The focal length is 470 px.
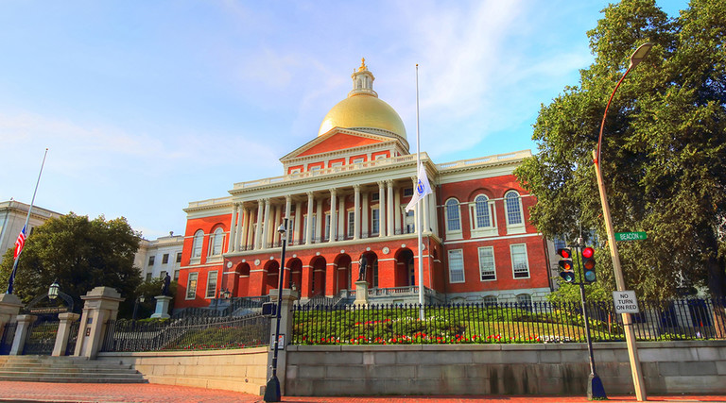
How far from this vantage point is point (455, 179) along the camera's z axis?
145ft

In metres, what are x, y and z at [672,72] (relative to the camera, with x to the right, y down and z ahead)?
(12.43, -5.20, 18.91)

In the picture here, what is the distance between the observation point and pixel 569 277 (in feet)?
39.4

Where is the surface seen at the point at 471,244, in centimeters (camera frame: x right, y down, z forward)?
(964, 387, 4191)

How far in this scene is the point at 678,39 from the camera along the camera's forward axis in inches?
786

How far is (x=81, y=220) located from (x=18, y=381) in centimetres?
2996

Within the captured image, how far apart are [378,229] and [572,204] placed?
76.3ft

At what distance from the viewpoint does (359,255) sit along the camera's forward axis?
137 ft

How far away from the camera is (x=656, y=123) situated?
17.9m

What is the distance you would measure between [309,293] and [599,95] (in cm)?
2974

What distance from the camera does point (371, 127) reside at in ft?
173

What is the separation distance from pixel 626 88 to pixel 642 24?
3.78 meters

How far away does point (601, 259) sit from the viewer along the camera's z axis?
20.6 metres

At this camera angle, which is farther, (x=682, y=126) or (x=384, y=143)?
(x=384, y=143)

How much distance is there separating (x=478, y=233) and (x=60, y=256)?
37.1 m

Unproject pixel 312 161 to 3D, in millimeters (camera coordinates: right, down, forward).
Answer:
(-5472, -4296, 50938)

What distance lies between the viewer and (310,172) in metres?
46.8

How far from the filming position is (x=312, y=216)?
151 ft

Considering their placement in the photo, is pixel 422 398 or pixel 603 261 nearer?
pixel 422 398

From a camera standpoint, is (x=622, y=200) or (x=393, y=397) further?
(x=622, y=200)

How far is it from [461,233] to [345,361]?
100ft

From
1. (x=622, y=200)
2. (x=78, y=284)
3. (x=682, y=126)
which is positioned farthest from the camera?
(x=78, y=284)

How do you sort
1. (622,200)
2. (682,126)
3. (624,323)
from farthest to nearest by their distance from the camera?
(622,200)
(682,126)
(624,323)
